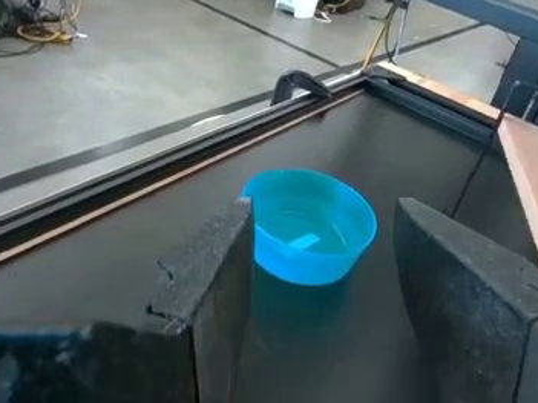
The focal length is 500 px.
How far forward of the tool tip is the cyan bowl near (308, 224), along the tool axis, in inches? About 12.5 inches along the axis.
